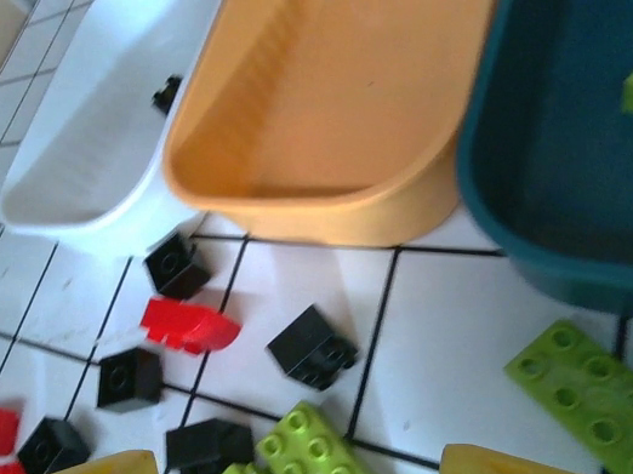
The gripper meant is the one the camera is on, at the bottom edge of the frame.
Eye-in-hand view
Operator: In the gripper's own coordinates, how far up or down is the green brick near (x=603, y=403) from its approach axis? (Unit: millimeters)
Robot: 39 millimeters down
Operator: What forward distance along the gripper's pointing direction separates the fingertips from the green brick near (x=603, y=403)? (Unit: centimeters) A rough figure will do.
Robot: 7 centimeters
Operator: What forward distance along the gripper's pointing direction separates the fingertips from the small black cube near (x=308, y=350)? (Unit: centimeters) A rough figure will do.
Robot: 11 centimeters
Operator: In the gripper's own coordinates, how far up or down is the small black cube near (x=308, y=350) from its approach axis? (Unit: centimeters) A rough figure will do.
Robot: 5 centimeters down
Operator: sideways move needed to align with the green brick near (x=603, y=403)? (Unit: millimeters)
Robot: 112 millimeters to the right
